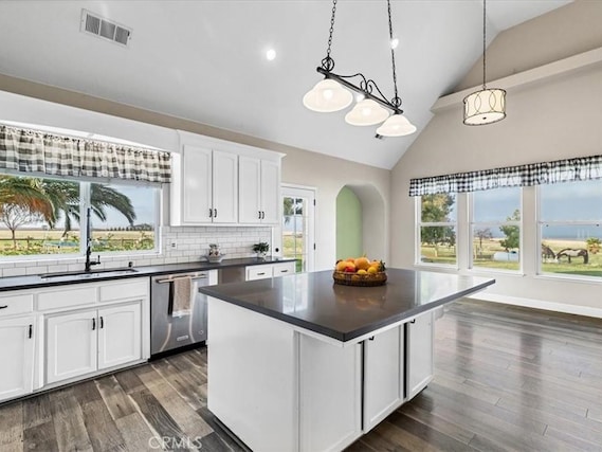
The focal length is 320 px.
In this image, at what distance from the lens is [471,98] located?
2844mm

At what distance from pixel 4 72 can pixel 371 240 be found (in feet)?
20.5

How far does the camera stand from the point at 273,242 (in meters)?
4.96

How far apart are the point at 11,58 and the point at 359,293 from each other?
3430 mm

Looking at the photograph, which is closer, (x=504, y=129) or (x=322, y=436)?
(x=322, y=436)

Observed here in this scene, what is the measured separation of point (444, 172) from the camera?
6144 mm

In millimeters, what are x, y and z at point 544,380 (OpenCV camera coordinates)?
(2083, 1321, 2732)

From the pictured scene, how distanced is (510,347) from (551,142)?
3.38 meters

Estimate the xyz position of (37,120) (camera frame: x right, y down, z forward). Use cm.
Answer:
(-221, -89, 272)

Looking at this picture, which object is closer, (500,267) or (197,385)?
(197,385)

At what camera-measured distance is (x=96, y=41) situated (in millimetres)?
2870

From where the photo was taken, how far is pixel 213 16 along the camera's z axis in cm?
308

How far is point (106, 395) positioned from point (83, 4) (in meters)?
3.10

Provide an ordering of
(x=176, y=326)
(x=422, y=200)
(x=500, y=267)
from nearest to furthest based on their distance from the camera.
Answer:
(x=176, y=326), (x=500, y=267), (x=422, y=200)

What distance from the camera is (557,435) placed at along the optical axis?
2.03 meters

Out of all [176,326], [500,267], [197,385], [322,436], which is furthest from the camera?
[500,267]

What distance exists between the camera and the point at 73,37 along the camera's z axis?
2769 millimetres

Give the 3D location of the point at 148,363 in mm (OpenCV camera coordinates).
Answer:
(-1455, 1316, 3089)

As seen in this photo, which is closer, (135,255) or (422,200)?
(135,255)

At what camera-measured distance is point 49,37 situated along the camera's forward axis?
2706 mm

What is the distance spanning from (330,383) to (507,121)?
18.2ft

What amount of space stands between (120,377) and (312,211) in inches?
141

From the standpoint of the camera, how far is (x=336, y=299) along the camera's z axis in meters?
1.78
